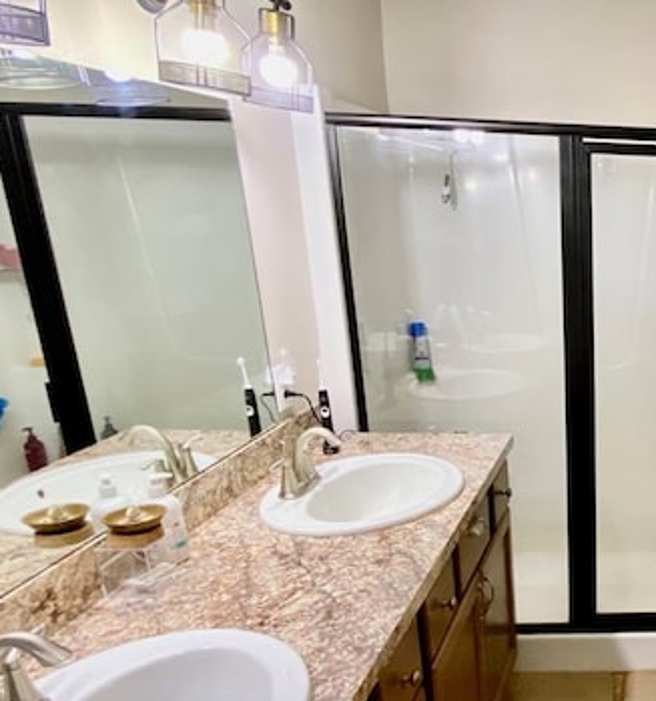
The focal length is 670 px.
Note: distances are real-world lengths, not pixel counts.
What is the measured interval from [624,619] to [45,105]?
2223mm

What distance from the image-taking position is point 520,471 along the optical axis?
2660 mm

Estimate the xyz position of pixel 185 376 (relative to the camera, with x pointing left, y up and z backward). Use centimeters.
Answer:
(32, -7, -164)

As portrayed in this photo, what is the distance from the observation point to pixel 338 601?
1.11m

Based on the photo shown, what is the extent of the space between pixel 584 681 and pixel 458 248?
172 centimetres

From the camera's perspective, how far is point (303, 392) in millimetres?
2071

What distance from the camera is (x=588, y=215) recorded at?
79.7 inches

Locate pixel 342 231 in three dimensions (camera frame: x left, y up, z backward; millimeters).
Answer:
(-57, 341, -2110)

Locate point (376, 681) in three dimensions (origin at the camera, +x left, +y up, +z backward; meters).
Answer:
(-0.07, -0.51, -0.95)

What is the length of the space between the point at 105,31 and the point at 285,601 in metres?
1.10

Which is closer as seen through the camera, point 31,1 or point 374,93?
point 31,1

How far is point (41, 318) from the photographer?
1.25m

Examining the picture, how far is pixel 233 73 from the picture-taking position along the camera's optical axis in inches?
60.3

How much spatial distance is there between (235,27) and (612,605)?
2.14 metres

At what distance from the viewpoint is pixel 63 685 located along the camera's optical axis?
949 millimetres

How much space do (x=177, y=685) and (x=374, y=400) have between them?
1.45 meters

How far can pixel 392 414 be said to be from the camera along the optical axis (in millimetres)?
2452

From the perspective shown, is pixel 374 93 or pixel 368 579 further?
pixel 374 93

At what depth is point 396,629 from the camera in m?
1.02

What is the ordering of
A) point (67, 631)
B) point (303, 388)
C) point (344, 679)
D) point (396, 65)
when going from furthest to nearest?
point (396, 65)
point (303, 388)
point (67, 631)
point (344, 679)

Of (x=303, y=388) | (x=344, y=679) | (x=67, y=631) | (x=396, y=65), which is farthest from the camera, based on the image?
(x=396, y=65)

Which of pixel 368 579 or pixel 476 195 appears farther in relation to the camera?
pixel 476 195

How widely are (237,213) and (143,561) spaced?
0.94 metres
